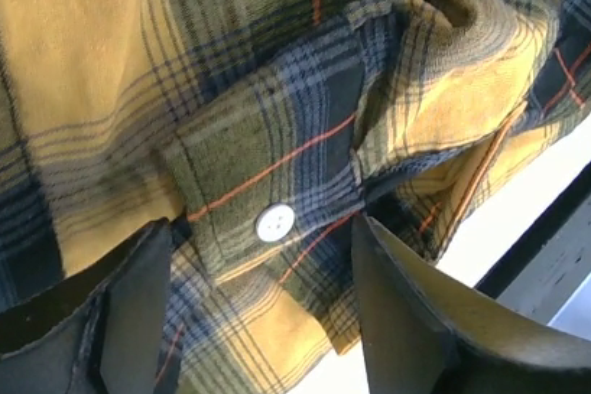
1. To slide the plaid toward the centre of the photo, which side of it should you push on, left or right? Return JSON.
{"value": "left"}
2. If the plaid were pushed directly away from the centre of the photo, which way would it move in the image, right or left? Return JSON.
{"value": "left"}
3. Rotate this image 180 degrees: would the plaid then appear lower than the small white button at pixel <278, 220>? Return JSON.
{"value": "yes"}
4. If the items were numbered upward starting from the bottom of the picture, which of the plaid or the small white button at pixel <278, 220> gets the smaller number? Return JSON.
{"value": "the small white button"}
